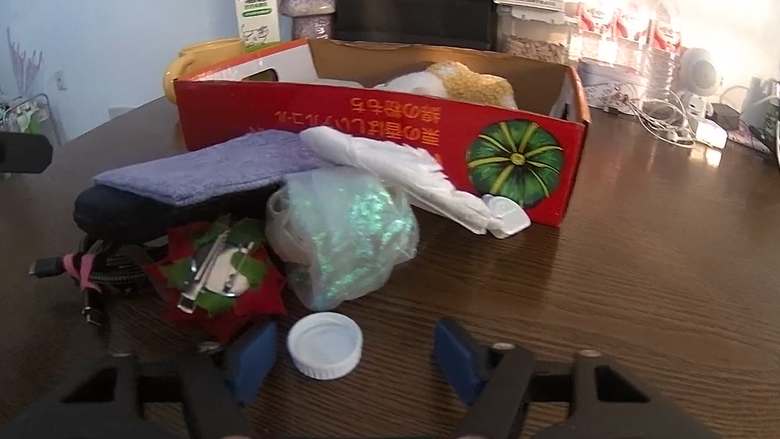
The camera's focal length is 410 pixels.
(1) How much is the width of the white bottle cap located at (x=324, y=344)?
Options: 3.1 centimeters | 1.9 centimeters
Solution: 3.1 centimeters
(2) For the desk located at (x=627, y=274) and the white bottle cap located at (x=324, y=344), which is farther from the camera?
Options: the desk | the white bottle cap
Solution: the desk
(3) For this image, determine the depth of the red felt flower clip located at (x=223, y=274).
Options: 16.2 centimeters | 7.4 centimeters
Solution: 16.2 centimeters
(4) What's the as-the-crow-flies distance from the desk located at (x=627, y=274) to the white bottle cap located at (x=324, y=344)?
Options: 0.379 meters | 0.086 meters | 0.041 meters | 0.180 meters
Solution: 0.180 meters
